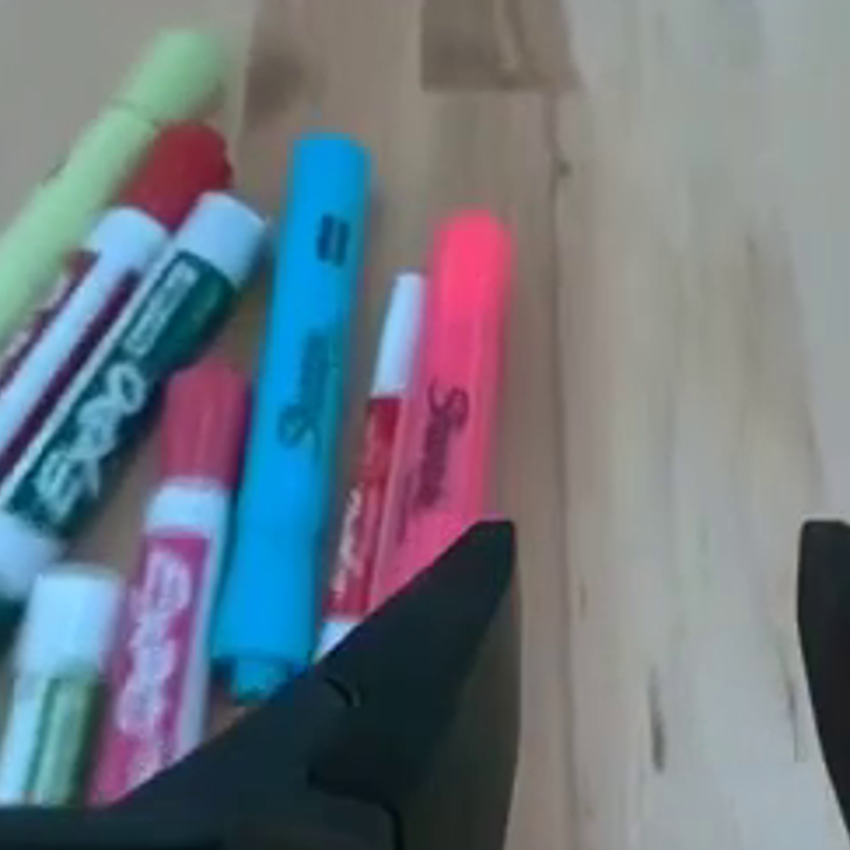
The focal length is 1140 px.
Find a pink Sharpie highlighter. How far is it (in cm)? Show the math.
Pixel: (449, 425)
Opposite edges: (407, 406), (493, 419)
Size in pixels = √((493 - 407)² + (419 - 406)²) = 87 px
Actual size ≈ 1.8 cm
Distance from the camera = focal length · actual size / size in pixels = 1140 · 1.8 / 87 = 23.6 cm
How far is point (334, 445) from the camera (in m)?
0.23
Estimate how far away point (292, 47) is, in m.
0.29
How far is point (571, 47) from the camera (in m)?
0.29
